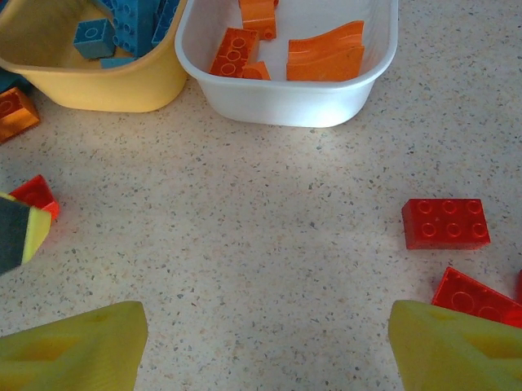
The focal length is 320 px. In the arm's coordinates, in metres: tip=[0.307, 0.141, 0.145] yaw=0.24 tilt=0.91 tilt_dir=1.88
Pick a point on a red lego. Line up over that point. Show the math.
Red lego: pixel (437, 224)
Spot straight below the gripper: (284, 335)
Gap right in the picture: about 0.105 m
Gap up in the picture: about 0.066 m
Picture right, in the arm's axes = (cos(yaw), sin(yaw)) = (cos(0.24), sin(0.24)) = (0.971, 0.238)
Picture up, in the arm's axes = (-sin(yaw), cos(yaw)) = (-0.238, 0.971)
Move = gap right * picture right + gap up * picture up = 0.105 * (0.971, 0.238) + 0.066 * (-0.238, 0.971) = (0.086, 0.089) m
Goal = tip + move = (0.307, 0.141) + (0.086, 0.089) = (0.393, 0.230) m
Distance to move = sqrt(0.086^2 + 0.089^2) = 0.124 m
Lined up before moving (within 0.02 m)? 0.124 >= 0.02, so no
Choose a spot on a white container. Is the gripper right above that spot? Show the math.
White container: pixel (278, 101)
Spot straight below the gripper: (284, 335)
Gap right in the picture: about 0.003 m
Gap up in the picture: about 0.155 m
Picture right, in the arm's axes = (cos(yaw), sin(yaw)) = (cos(0.24), sin(0.24)) = (0.971, 0.238)
Picture up, in the arm's axes = (-sin(yaw), cos(yaw)) = (-0.238, 0.971)
Move = gap right * picture right + gap up * picture up = 0.003 * (0.971, 0.238) + 0.155 * (-0.238, 0.971) = (-0.034, 0.151) m
Goal = tip + move = (0.307, 0.141) + (-0.034, 0.151) = (0.273, 0.292) m
Distance to move = sqrt((-0.034)^2 + 0.151^2) = 0.155 m
Lined up (within 0.02 m)? 0.155 >= 0.02, so no
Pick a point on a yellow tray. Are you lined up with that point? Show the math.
Yellow tray: pixel (37, 28)
Spot straight below the gripper: (284, 335)
Gap right in the picture: about -0.224 m
Gap up in the picture: about 0.266 m
Picture right, in the arm's axes = (cos(yaw), sin(yaw)) = (cos(0.24), sin(0.24)) = (0.971, 0.238)
Picture up, in the arm's axes = (-sin(yaw), cos(yaw)) = (-0.238, 0.971)
Move = gap right * picture right + gap up * picture up = -0.224 * (0.971, 0.238) + 0.266 * (-0.238, 0.971) = (-0.281, 0.205) m
Goal = tip + move = (0.307, 0.141) + (-0.281, 0.205) = (0.026, 0.346) m
Distance to move = sqrt((-0.281)^2 + 0.205^2) = 0.348 m
Lined up (within 0.02 m)? 0.348 >= 0.02, so no
